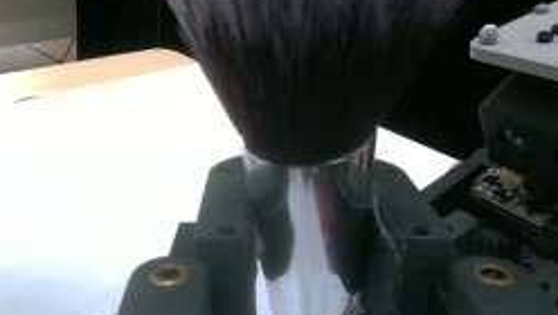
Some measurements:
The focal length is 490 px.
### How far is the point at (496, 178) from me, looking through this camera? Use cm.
18.3 cm.

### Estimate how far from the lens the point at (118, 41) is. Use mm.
1381 mm.

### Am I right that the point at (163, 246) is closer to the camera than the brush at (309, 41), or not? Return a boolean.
False

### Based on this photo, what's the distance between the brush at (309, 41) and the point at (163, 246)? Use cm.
25.4 cm.

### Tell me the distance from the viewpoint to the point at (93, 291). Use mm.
252 mm.

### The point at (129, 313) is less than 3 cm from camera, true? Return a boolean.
False

